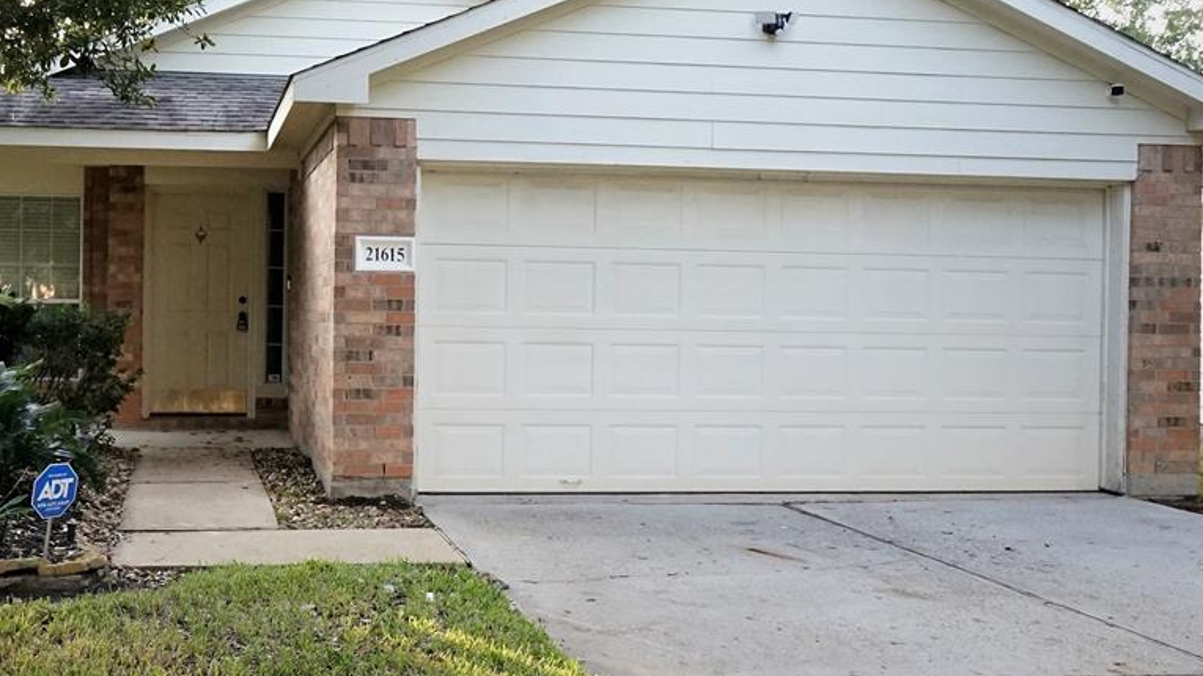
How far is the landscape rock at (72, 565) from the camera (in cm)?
558.2
